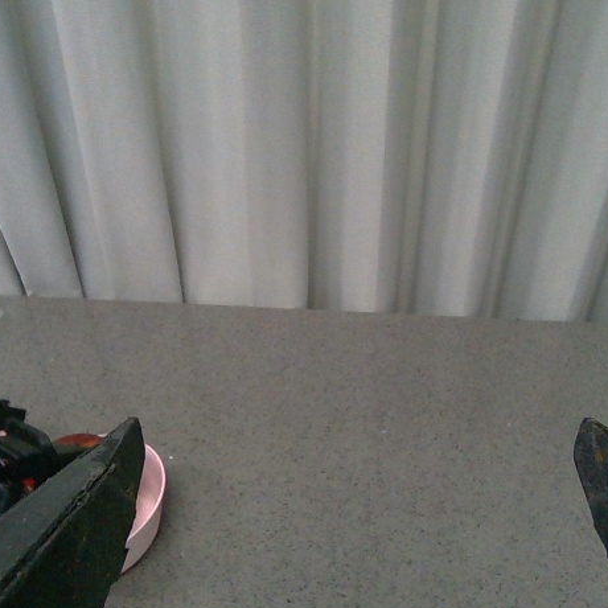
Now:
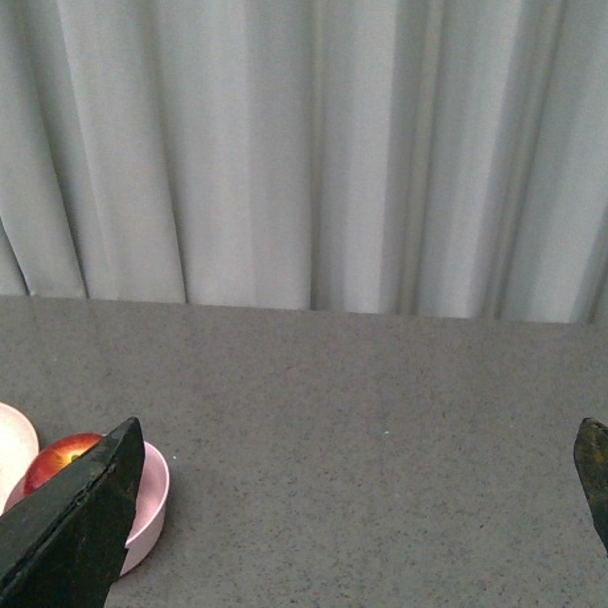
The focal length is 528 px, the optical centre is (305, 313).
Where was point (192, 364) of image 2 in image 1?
[189, 363]
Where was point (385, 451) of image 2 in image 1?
[382, 450]
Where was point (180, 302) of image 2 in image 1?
[177, 301]
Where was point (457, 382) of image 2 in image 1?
[455, 381]
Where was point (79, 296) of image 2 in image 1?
[76, 296]
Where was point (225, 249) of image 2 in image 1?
[222, 248]
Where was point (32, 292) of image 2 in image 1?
[28, 292]
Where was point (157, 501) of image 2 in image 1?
[153, 501]
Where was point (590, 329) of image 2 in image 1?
[587, 327]
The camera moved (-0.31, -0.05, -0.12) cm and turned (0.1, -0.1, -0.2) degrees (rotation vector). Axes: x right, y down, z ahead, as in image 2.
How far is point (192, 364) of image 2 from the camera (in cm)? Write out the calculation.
In image 1: (189, 363)
Lens distortion: small
With the camera's turn undone = (189, 363) rotated by (-0.1, 0.1, 0.2) degrees = (190, 364)
Disparity in x = 190 - 192 = -2 px, too small to triangulate
Depth ~ 61.9 cm
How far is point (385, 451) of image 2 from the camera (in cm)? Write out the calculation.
In image 1: (382, 450)
Lens distortion: small
With the camera's turn undone = (382, 450) rotated by (-0.1, 0.1, 0.2) degrees = (382, 451)
Disparity in x = 382 - 385 = -3 px, too small to triangulate
Depth ~ 49.7 cm
